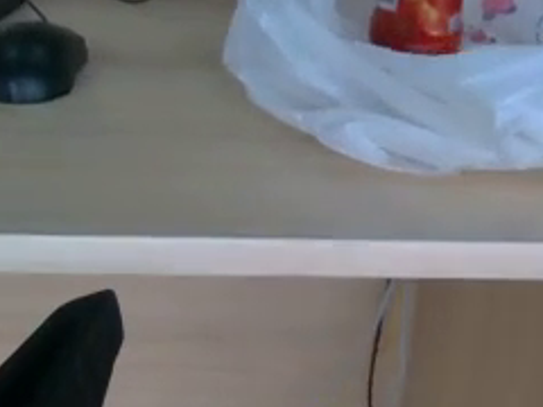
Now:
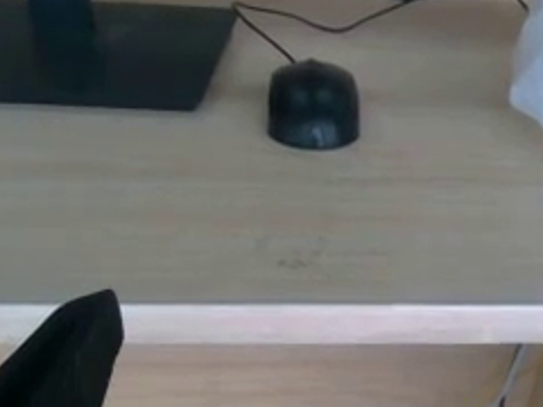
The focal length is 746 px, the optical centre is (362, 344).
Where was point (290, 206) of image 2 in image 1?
out of view
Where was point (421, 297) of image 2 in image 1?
out of view
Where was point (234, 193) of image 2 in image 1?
out of view
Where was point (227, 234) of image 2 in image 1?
out of view
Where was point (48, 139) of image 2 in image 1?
out of view
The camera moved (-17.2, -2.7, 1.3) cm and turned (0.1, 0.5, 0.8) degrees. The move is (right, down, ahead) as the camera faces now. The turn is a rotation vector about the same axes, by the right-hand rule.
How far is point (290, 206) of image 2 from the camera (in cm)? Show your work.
Match in image 1: out of view, so can't triangulate
Depth ~ 34.0 cm
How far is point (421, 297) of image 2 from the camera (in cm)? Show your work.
Match in image 1: out of view, so can't triangulate
Depth ~ 28.2 cm
